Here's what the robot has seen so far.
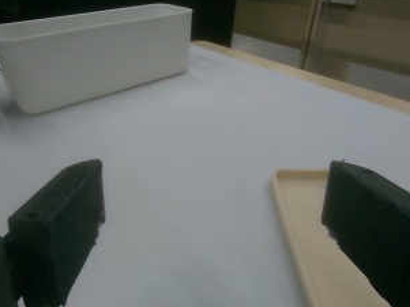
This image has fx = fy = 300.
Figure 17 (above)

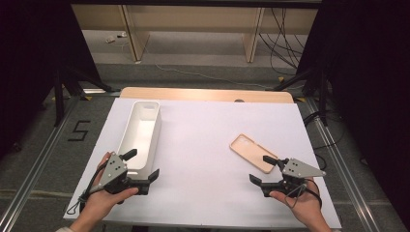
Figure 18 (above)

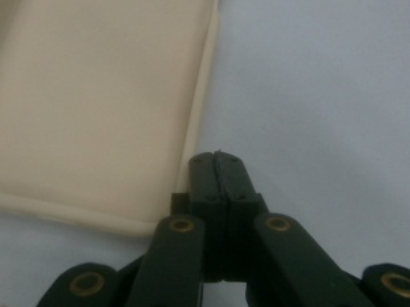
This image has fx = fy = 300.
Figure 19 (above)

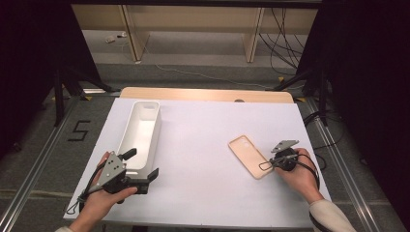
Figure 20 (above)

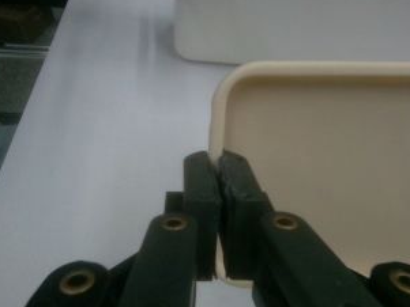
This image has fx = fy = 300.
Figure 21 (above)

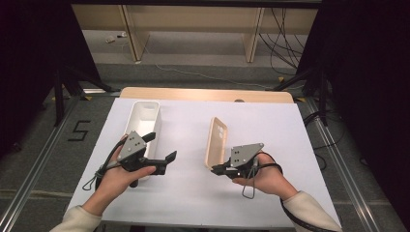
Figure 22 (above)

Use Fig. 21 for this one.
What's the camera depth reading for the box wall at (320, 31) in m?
The box wall at (320, 31) sits about 0.284 m away.
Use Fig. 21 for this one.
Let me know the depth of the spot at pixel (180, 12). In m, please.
The depth is 0.261 m.
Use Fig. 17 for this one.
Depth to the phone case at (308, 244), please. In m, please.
0.214 m or so.
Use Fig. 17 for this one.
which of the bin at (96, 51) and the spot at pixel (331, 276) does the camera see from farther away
The bin at (96, 51) sits farther back.
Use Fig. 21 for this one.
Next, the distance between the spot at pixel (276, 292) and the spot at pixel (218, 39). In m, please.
Somewhere around 0.256 m.
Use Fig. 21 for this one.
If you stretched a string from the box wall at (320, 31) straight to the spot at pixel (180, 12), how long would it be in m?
That's roughly 0.132 m.
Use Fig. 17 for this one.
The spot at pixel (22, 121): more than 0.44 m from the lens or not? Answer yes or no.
no
